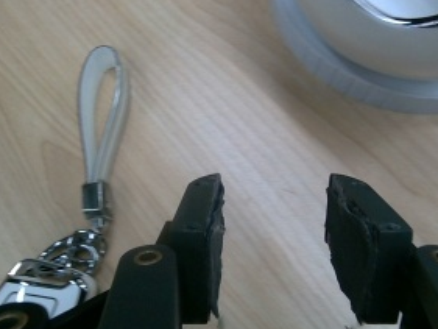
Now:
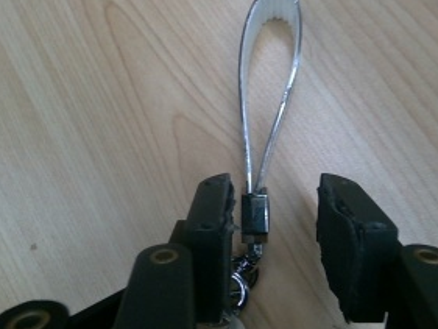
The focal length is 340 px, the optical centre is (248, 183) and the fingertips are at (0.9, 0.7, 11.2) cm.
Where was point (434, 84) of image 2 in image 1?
[226, 100]
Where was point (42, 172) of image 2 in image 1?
out of view
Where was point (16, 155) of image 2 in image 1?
out of view
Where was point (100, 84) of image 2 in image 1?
out of view
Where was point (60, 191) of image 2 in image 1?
out of view
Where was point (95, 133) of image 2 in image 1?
out of view
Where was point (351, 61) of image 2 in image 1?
[168, 90]
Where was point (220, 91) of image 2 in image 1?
[76, 121]
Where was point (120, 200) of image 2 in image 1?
[1, 209]
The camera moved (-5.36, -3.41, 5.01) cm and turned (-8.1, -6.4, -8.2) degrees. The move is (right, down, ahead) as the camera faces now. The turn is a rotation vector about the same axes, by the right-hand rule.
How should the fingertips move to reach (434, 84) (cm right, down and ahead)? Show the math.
Match in image 1: (226, 100)
Lens distortion: small
Without the rotation = (226, 100) rotated by (8.1, 6.4, 8.2) degrees = (280, 47)
Parallax in x = 280 - 434 = -154 px
Pixels from centre = 280 - 248 = 32 px
Depth = (focal length · move right - pixels from centre · move ahead) / parallax = (340 · (-5.36) - 32 · 5.01) / (-154) = (-1822.4 - 160.32) / (-154) = -1982.72 / (-154) = 12.9 cm
Right of the camera = (x - centre x) · depth / focal length = (434 - 248) · 12.9 / 340 = 7.1 cm
Down from the camera = (y - centre y) · depth / focal length = (84 - 183) · 12.9 / 340 = -3.8 cm
From the fingertips = (right, down, depth) - fingertips = (7.1, -3.8, 12.9) - (0.9, 0.7, 11.2) = (6.2, -4.5, 1.7) cm
If I closed now, would that point be between the fingertips? no
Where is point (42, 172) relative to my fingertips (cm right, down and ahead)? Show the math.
Match in image 1: out of view, so can't triangulate
Depth by eye ≈ 13.0 cm
Right of the camera = (x - centre x) · depth / focal length = (42 - 248) · 13.0 / 340 = -7.9 cm
Down from the camera = (y - centre y) · depth / focal length = (172 - 183) · 13.0 / 340 = -0.4 cm
From the fingertips = (right, down, depth) - fingertips = (-7.9, -0.4, 13.0) - (0.9, 0.7, 11.2) = (-8.8, -1.1, 1.8) cm
If I closed now, would that point be between the fingertips? no
